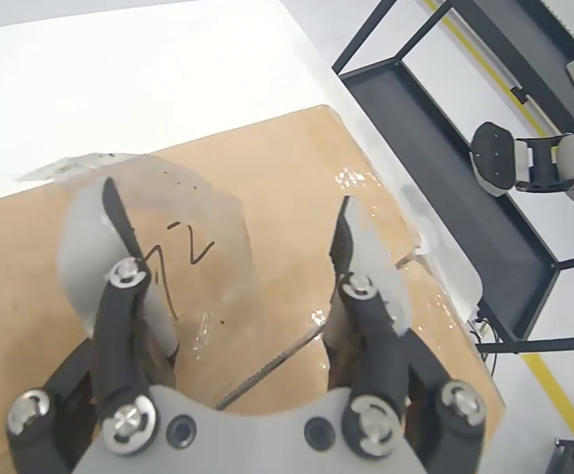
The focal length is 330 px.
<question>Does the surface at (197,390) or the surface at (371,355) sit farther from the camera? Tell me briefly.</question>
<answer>That would be the surface at (197,390).</answer>
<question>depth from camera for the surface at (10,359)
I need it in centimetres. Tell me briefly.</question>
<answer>It's roughly 10.7cm from the lens.</answer>
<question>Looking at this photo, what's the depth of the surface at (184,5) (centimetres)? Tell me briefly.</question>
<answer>Around 41.0cm.</answer>
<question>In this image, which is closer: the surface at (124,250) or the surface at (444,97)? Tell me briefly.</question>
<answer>It's the surface at (124,250).</answer>
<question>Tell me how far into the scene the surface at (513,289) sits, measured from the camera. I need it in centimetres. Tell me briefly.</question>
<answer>The depth is 88.5cm.</answer>
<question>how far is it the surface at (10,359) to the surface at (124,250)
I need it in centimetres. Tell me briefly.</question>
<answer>I'd say 7.0cm.</answer>
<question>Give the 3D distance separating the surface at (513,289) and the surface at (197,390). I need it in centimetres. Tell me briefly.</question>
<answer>Straight line: 97.4cm.</answer>
